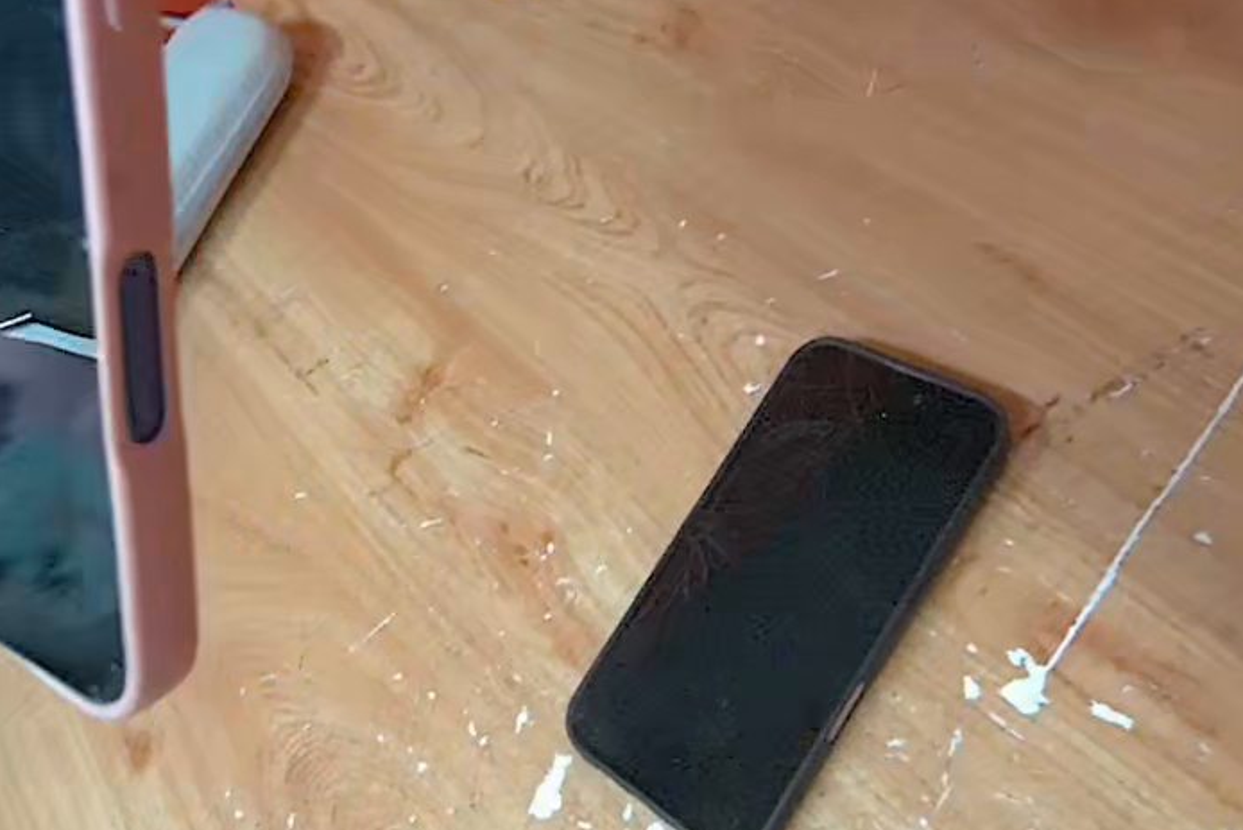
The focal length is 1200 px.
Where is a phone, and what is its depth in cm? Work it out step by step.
Position in the image: (781, 592)
Edge pixels: (650, 809), (916, 368)
Size in the image = √((916 - 650)² + (809 - 368)²) = 515 px
Actual size ≈ 15.1 cm
Distance = focal length × actual size / size in the image = 1200 × 15.1 / 515 = 35.2 cm
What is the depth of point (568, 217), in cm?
49.1
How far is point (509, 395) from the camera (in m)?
0.462
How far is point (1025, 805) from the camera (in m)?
0.313
